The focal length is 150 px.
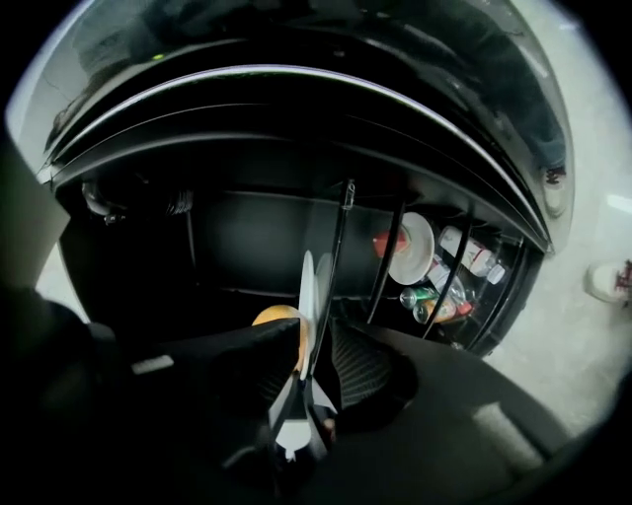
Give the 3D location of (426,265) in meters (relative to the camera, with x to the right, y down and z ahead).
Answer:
(0.184, 0.028, 0.218)

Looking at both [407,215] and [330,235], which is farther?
[330,235]

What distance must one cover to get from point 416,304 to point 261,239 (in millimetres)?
425

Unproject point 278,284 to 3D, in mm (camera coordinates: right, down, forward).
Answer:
(-106, 98, 398)

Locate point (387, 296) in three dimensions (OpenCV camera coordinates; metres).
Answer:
(0.224, 0.151, 0.438)

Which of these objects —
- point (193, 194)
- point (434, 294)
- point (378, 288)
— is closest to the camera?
point (378, 288)

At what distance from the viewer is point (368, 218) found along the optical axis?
0.35 m

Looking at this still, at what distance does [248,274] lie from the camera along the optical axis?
38.0cm

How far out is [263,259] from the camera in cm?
37.0

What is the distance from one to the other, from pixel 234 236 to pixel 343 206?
0.33 m

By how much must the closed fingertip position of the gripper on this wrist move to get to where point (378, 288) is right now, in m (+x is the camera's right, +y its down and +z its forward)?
(0.074, -0.010, 0.048)

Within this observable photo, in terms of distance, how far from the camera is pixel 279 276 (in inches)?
15.36

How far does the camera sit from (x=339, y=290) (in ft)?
1.39

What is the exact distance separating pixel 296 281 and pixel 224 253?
8.14 inches

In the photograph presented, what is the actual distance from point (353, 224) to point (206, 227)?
0.37 metres

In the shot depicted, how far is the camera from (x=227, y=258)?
14.14 inches

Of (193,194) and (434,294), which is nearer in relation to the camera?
(193,194)

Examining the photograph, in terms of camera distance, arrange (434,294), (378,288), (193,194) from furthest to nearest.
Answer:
(434,294) → (193,194) → (378,288)

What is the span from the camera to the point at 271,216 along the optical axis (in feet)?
1.10

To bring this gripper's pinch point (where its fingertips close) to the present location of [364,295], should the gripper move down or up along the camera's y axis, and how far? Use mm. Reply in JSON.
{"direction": "down", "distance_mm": 91}

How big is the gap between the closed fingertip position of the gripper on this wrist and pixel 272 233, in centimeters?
27.7

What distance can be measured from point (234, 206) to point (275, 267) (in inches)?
7.18

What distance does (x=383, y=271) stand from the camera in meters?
0.15

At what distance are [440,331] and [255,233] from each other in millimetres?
540

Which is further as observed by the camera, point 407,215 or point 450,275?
point 407,215

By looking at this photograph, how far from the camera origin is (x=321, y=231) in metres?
0.36

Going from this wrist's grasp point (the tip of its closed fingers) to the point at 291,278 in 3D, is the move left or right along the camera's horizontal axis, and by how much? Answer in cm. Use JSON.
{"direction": "left", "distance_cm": 6.2}
